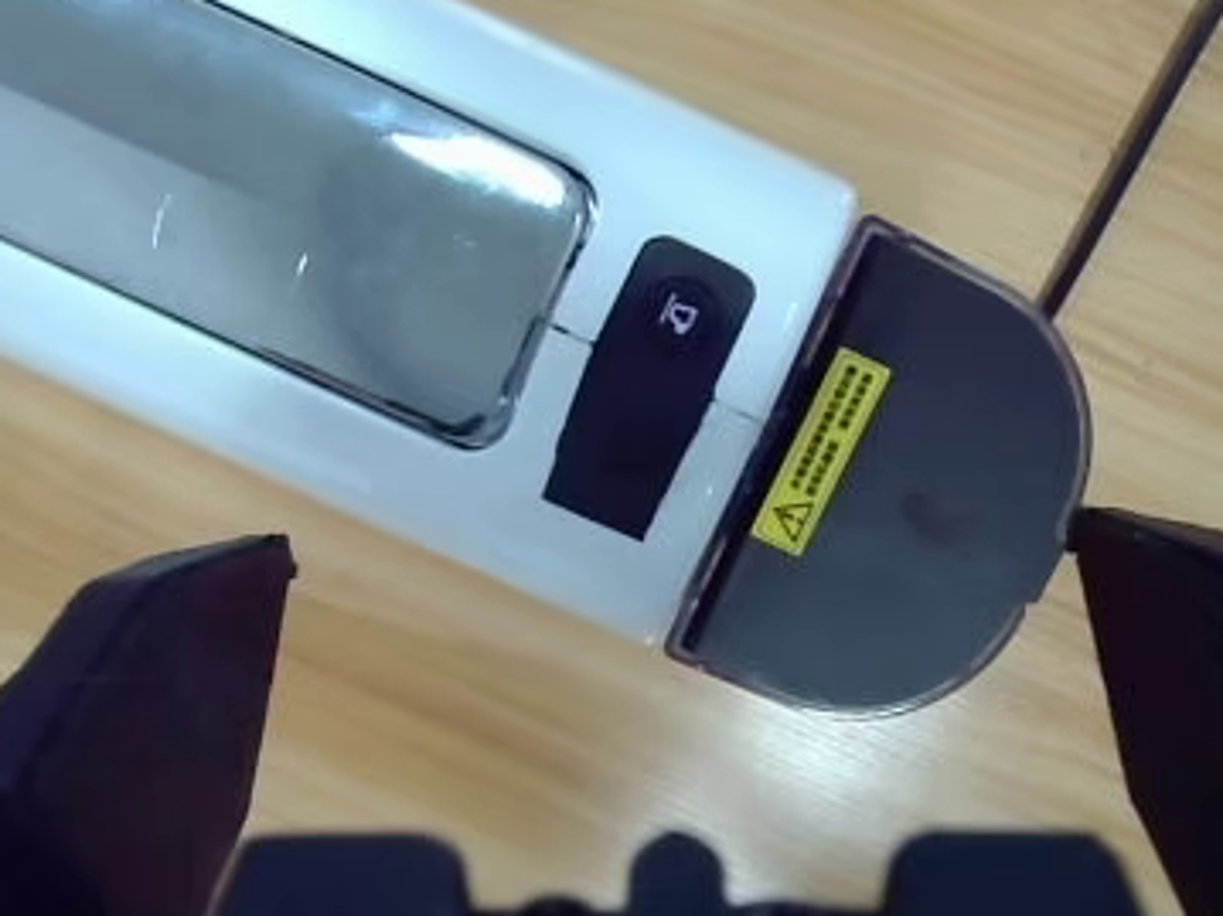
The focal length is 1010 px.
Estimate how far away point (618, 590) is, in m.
0.183
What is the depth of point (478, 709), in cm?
40.7
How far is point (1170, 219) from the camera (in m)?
0.373
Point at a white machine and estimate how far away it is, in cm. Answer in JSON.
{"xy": [42, 90], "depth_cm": 16.6}
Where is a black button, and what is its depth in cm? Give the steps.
Position in the image: (679, 318)
Opposite edges: (590, 515), (704, 256)
Span in the image = sqrt((704 - 590)^2 + (515 - 256)^2) = 283 px
Real span ≈ 4.7 cm
Distance = focal length * real span / span in the image = 1010 * 4.7 / 283 = 16.8 cm
